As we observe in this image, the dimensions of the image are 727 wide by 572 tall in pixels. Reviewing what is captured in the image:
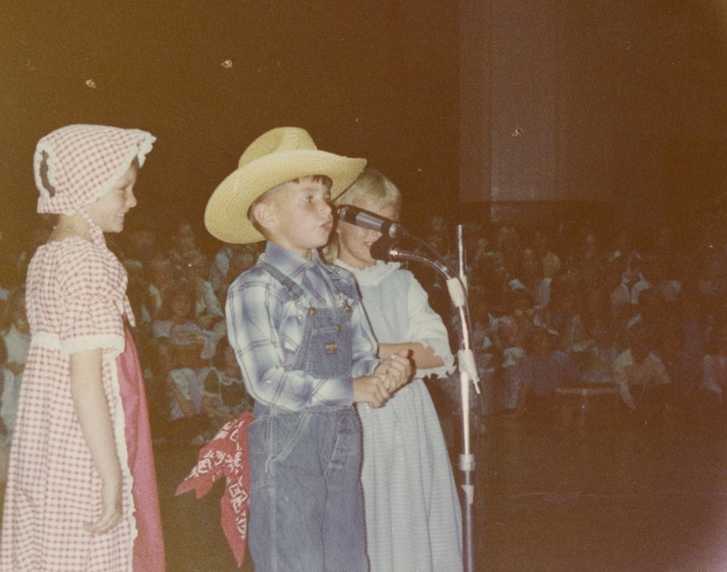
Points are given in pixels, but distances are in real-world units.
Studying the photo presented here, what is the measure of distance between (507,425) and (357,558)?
416cm

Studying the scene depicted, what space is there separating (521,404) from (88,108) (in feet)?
12.2

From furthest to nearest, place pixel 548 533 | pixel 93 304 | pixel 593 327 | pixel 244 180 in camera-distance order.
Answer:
pixel 593 327 > pixel 548 533 > pixel 244 180 > pixel 93 304

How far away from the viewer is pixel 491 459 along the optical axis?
510 centimetres

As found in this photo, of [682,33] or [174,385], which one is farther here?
[682,33]

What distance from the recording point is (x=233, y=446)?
83.3 inches

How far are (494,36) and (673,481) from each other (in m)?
4.99

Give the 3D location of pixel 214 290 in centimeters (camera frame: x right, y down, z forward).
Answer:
(-91, 3, 561)

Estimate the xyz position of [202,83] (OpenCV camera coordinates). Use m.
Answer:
(-1.29, -1.63, 7.40)

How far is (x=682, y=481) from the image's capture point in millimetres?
4656

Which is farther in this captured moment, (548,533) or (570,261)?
(570,261)

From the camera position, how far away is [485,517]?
13.3ft

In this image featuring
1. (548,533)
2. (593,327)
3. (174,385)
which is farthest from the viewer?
(593,327)

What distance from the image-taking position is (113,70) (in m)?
6.79

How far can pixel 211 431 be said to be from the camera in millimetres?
5301

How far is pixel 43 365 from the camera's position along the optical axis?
1774 mm

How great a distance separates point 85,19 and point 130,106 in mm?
704

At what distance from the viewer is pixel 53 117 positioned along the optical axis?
6.49 m

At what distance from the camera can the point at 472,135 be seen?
8688 millimetres

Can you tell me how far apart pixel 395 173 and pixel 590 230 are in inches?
76.5

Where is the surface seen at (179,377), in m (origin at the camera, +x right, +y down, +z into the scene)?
(-1.06, 0.53, 5.31)

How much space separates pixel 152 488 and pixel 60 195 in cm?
62

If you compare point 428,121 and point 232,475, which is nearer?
point 232,475
